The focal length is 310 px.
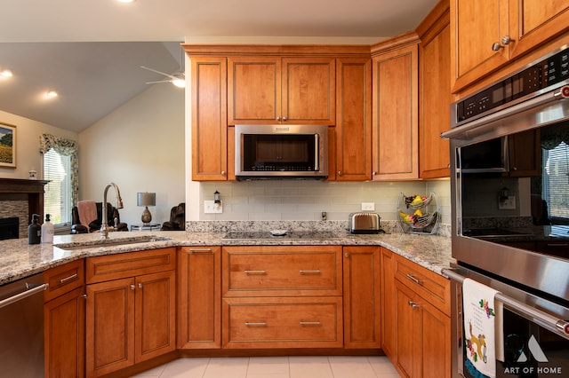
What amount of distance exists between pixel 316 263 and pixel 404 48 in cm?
186

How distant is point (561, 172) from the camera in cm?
86

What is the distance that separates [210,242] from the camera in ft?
7.58

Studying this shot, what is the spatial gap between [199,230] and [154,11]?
1.88 m

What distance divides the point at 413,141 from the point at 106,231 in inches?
99.7

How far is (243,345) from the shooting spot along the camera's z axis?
7.53 ft

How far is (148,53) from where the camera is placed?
577 centimetres

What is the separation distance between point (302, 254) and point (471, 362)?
129cm

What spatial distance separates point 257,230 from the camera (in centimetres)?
287

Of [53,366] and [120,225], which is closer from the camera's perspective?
[53,366]

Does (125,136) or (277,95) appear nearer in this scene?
(277,95)

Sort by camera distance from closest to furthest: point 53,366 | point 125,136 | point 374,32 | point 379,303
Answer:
point 53,366 < point 379,303 < point 374,32 < point 125,136

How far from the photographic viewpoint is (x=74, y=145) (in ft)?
23.2

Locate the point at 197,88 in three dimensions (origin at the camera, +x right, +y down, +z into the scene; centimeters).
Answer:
(-74, -86, 262)

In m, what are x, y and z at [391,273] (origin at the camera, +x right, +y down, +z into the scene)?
(0.74, 0.59, 2.11)

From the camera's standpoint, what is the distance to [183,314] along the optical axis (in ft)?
7.52

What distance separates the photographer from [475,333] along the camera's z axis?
1.15m

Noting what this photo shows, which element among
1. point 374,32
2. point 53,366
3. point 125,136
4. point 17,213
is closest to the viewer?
point 53,366

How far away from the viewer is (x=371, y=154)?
8.68ft

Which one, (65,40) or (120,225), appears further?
(120,225)

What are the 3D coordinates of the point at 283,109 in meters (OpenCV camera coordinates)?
(-0.01, -0.69, 2.63)

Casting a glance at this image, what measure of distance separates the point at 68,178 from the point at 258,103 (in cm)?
641

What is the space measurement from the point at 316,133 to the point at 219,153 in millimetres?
842
